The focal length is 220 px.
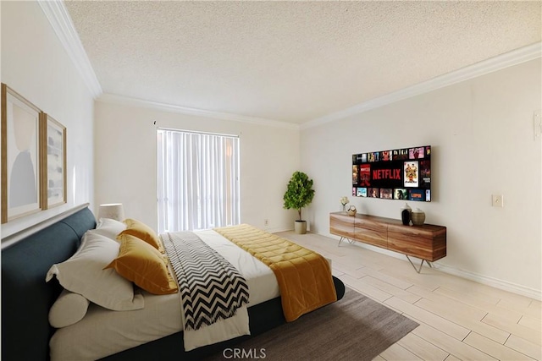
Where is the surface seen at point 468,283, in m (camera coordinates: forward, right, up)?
(2.71, 2.44, -1.28)

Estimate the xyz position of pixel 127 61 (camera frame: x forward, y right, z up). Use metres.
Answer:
(2.49, -1.63, 1.35)

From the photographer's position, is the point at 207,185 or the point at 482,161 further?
the point at 207,185

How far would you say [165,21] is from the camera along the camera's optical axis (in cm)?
186

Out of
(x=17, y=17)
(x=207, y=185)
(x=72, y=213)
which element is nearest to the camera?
(x=17, y=17)

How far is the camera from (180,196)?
414cm

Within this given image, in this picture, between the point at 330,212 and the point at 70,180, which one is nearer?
the point at 70,180

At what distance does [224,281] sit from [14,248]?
3.73 feet

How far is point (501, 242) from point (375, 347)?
7.15ft

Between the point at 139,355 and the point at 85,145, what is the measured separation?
8.76 ft

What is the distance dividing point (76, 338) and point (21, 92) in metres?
1.45

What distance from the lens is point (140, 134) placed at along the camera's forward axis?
12.3ft

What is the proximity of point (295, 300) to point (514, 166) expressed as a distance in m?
2.87

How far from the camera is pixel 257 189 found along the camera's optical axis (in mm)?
4969

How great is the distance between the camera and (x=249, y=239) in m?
2.71

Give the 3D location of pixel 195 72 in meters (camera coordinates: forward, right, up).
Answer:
(2.74, -0.95, 1.35)

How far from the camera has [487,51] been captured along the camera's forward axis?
2377 mm

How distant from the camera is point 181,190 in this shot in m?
4.15

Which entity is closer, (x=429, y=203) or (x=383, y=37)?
(x=383, y=37)

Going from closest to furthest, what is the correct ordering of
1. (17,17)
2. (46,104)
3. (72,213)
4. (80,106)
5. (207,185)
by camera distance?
(17,17) → (46,104) → (72,213) → (80,106) → (207,185)

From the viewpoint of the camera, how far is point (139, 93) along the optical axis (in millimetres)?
3430

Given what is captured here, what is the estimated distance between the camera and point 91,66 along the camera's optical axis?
2.58 meters

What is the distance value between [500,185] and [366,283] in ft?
6.41
